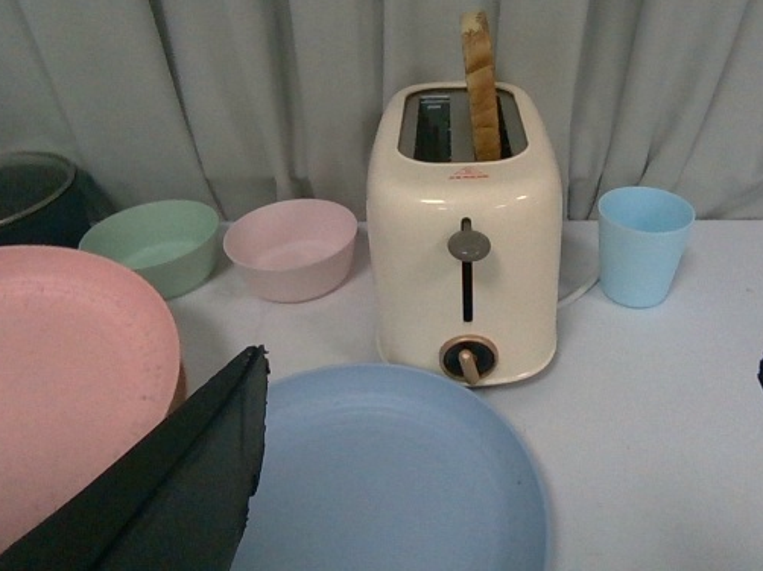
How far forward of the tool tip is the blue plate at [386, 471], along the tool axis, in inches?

I'd say 6.6in.

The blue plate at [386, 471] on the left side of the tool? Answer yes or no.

yes

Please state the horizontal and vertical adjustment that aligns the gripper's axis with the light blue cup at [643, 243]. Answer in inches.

The gripper should go 5.8in right and 7.3in down.

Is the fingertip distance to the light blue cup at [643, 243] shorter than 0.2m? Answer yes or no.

no

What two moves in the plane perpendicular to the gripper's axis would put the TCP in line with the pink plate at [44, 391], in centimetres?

You'd move 26.8cm left and 22.7cm down.

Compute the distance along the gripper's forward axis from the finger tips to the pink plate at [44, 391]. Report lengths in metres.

Approximately 0.205m.

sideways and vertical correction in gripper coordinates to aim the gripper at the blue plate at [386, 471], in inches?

Move 1.7in left and 10.0in down.

